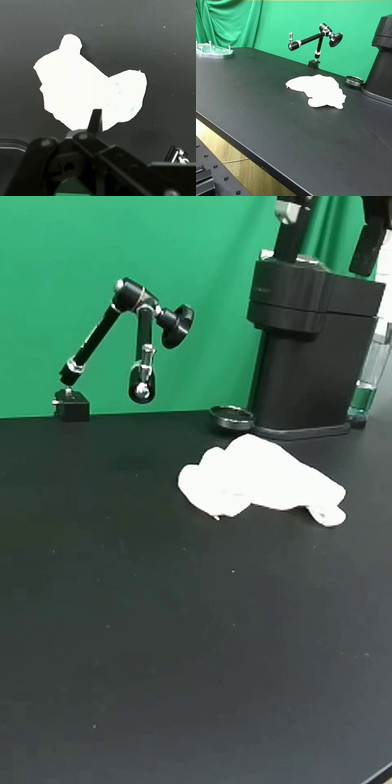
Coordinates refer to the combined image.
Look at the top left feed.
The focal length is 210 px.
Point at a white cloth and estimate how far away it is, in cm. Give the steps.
Position in the image: (82, 87)
Edge pixels: (36, 62), (134, 115)
Apparent size = sqrt((134 - 36)^2 + (115 - 62)^2) = 111 px
Physical size: about 24.4 cm
Distance from the camera = focal length * physical size / apparent size = 210 * 24.4 / 111 = 46.2 cm
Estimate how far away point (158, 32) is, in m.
0.415
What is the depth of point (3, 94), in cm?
47.8
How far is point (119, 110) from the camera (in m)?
0.473
